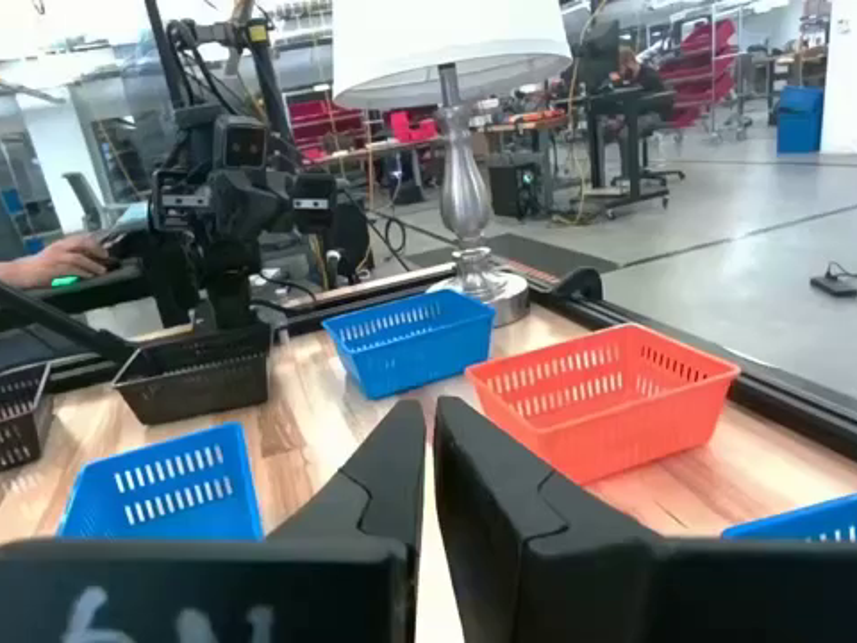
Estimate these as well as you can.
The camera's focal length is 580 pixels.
Prompt: To come in line with the gripper, should the orange basket located at (590, 381) be moved right or left in this photo?
Response: left

Prompt: If the orange basket located at (590, 381) stays put, which way does the blue basket located at (411, 340) go to reach it, right or left?
Response: right

